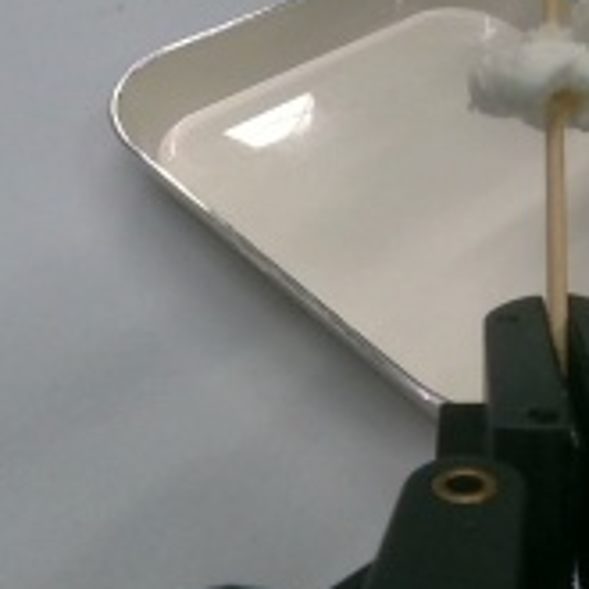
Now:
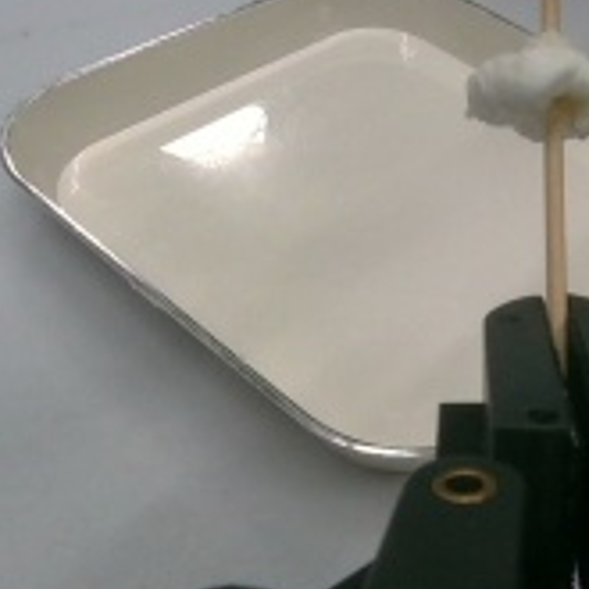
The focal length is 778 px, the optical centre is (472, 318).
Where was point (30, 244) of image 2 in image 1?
[135, 207]
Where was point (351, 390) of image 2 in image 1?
[444, 358]
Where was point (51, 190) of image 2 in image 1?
[155, 155]
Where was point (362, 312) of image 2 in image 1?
[452, 283]
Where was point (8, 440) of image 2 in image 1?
[122, 391]
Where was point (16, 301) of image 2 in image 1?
[124, 261]
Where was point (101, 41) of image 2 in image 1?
[195, 14]
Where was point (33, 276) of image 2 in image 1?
[139, 238]
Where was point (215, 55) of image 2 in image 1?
[307, 30]
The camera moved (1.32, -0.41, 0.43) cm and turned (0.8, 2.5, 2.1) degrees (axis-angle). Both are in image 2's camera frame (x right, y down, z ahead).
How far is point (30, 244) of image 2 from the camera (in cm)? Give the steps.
Same point in image 1: (135, 207)
Lens distortion: small
Corrected for the turn = (135, 207) rotated by (-0.8, -2.5, -2.1) degrees = (91, 229)
Disparity in x = 91 - 30 = 61 px
Pixels from centre = 91 - 472 = -381 px
Depth = (focal length · move right - pixels from centre · move ahead) / disparity = (778 · 1.32 - (-381) · 0.43) / 61 = (1026.96 - (-163.83)) / 61 = 1190.79 / 61 = 19.5 cm
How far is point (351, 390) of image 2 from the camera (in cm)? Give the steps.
Same point in image 1: (444, 358)
Lens distortion: small
Corrected for the turn = (444, 358) rotated by (-0.8, -2.5, -2.1) degrees = (412, 371)
Disparity in x = 412 - 351 = 61 px
Pixels from centre = 412 - 472 = -60 px
Depth = (focal length · move right - pixels from centre · move ahead) / disparity = (778 · 1.32 - (-60) · 0.43) / 61 = (1026.96 - (-25.8)) / 61 = 1052.76 / 61 = 17.3 cm
